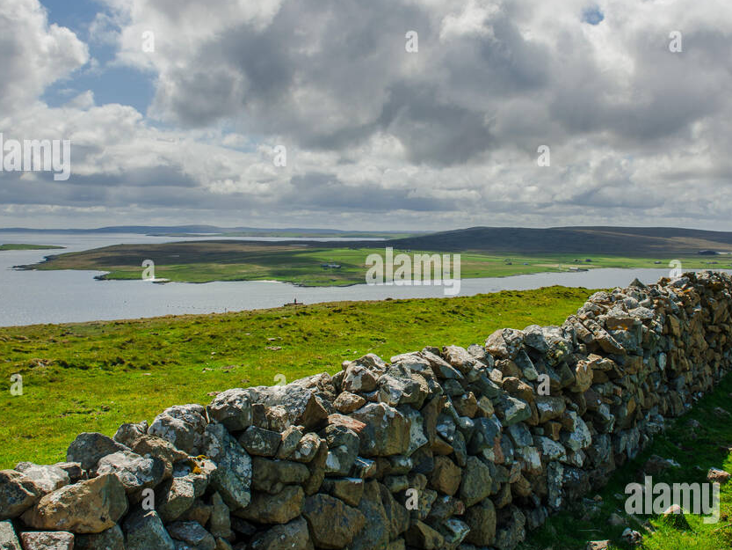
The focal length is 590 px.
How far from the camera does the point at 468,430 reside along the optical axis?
895 cm

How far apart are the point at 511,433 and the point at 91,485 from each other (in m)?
6.82

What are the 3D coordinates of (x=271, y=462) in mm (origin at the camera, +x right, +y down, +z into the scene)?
(-1028, 2063, 6417)

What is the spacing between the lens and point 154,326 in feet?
123

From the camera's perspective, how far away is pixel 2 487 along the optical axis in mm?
5176

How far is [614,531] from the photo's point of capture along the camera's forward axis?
949 cm

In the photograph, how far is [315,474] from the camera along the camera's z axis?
267 inches

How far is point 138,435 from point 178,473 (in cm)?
57

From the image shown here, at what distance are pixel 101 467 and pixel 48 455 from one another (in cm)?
757

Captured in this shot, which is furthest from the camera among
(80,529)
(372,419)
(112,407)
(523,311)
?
(523,311)

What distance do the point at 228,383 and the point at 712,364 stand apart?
1564cm

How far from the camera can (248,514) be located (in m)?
6.33

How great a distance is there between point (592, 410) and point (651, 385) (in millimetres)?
3572

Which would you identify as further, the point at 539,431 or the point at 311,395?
the point at 539,431

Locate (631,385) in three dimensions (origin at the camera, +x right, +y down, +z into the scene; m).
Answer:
(6.11, 2.54, 12.94)

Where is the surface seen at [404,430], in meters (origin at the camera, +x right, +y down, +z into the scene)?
(0.53, 2.12, 7.84)

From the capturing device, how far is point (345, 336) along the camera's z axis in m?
27.3

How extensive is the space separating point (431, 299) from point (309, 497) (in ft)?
108

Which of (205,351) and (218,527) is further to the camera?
(205,351)

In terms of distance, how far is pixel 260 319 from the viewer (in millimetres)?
32792

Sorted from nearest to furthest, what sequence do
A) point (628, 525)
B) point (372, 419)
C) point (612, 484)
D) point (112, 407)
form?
point (372, 419) → point (628, 525) → point (612, 484) → point (112, 407)

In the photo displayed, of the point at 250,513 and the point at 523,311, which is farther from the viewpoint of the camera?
the point at 523,311

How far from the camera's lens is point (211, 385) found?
18.8m
